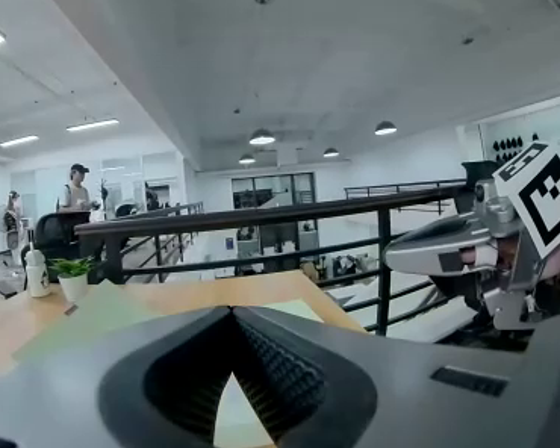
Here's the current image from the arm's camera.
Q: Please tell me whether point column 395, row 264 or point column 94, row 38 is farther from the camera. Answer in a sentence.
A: Point column 94, row 38, it's more distant.
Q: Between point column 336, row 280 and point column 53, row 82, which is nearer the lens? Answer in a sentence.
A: Pretty sure it's point column 336, row 280.
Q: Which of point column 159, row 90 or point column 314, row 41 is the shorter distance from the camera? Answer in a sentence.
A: Point column 159, row 90 is closer to the camera.
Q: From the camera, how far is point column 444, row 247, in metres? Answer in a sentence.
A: Its depth is about 0.19 metres.
